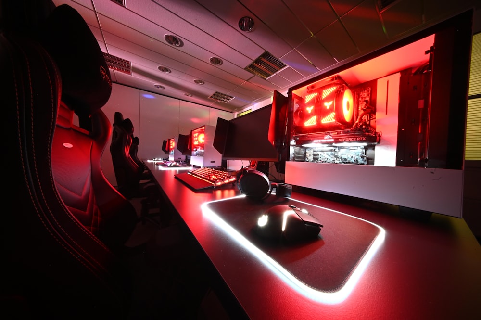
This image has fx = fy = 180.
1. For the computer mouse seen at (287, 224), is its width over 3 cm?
Yes
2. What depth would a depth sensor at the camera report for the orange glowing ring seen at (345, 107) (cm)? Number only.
58.8
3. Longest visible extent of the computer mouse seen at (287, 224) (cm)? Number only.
12.1
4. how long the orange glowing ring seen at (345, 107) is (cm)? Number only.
12.3
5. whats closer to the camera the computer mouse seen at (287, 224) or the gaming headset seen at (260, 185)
computer mouse
